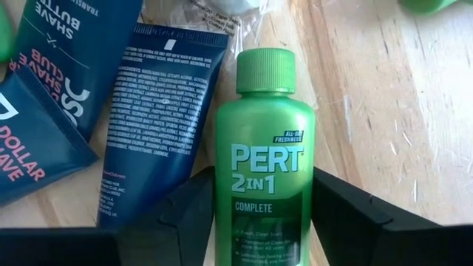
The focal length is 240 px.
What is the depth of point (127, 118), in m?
0.084
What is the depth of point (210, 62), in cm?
9.0
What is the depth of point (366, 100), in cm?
10.1
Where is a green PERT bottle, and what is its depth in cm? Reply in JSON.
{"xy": [264, 148], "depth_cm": 8.0}
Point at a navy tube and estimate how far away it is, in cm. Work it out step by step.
Position in the image: (159, 111)
Opposite edges: (109, 115), (200, 140)
Apparent size = sqrt((200 - 109)^2 + (140 - 115)^2) = 94 px
Real size ≈ 3.4 cm
Distance = focal length * real size / apparent size = 240 * 3.4 / 94 = 8.7 cm
